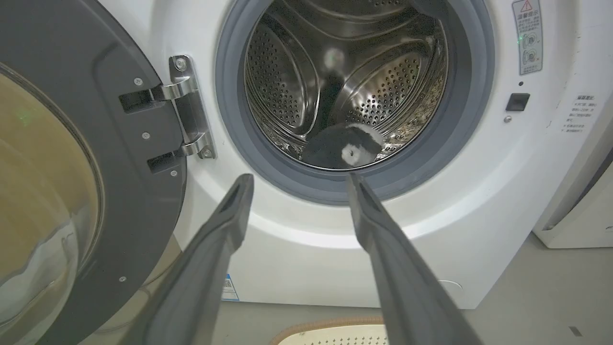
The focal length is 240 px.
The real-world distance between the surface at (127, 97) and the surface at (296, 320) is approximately 21.0 inches.
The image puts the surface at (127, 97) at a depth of 9.7 inches.
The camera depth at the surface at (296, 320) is 20.7 inches.
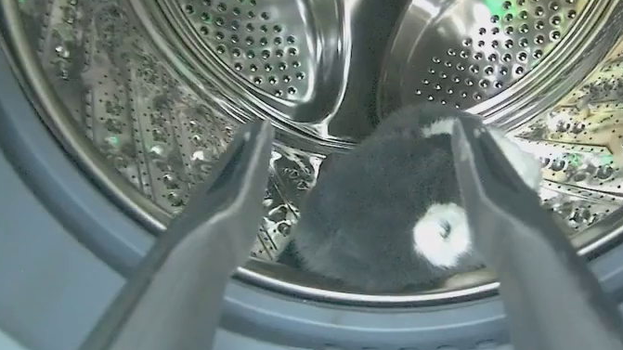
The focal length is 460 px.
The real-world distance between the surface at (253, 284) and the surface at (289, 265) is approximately 1.0 inches.
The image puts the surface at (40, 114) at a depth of 8.3 inches.
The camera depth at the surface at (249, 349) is 9.4 inches.
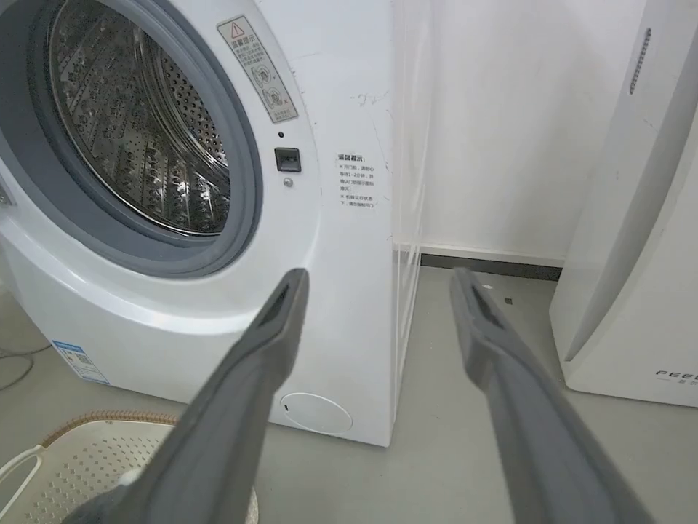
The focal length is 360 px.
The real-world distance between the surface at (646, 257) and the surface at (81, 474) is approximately 32.7 inches.
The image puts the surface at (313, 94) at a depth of 10.7 inches.
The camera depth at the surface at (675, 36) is 14.1 inches.
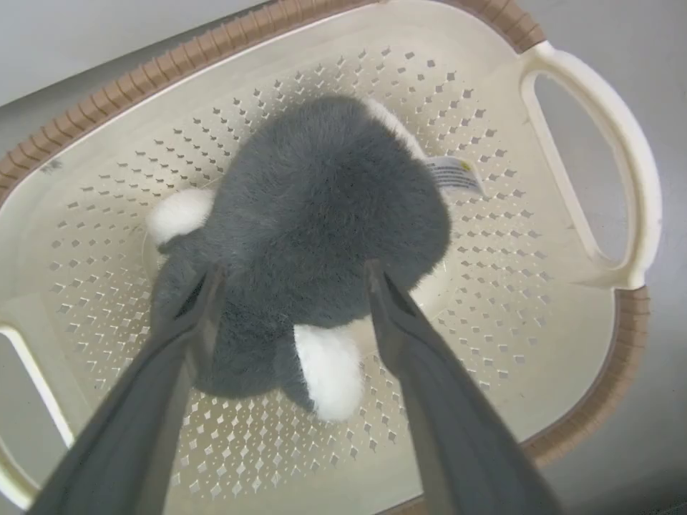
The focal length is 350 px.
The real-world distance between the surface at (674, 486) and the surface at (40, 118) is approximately 25.8 inches.
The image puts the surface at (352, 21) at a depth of 6.7 inches.
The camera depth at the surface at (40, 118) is 10.8 inches.
